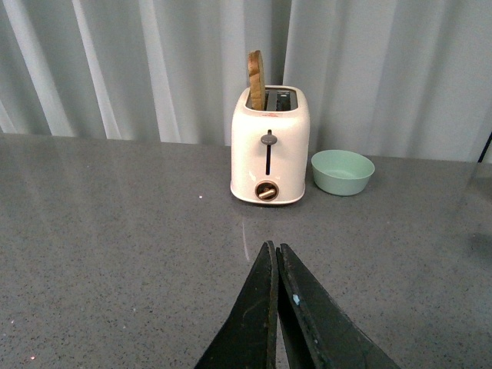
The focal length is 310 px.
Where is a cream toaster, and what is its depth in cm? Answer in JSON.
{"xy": [270, 137], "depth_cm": 44.5}
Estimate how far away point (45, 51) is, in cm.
69.6
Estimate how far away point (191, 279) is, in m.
0.402
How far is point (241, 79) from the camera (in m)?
0.662
